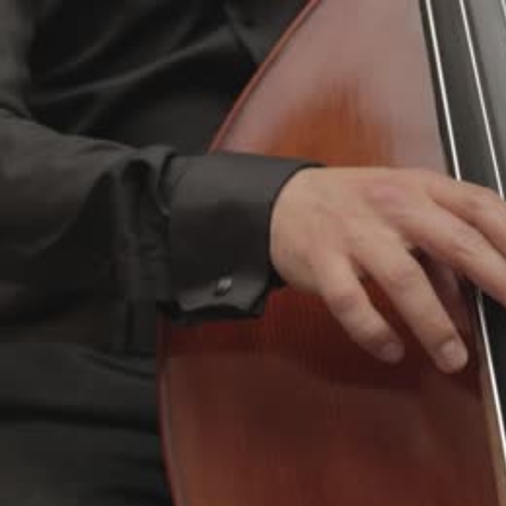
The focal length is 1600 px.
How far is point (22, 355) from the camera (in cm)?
112.0
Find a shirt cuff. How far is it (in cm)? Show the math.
Location: (224, 232)
Edge pixels: (207, 318), (238, 154)
Size in pixels = sqrt((238 - 207)^2 + (318 - 154)^2) = 167 px
Real size: about 10.0 cm
Depth = focal length * real size / size in pixels = 1600 * 10.0 / 167 = 95.8 cm
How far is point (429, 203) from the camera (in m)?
0.889
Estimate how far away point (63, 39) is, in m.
1.224
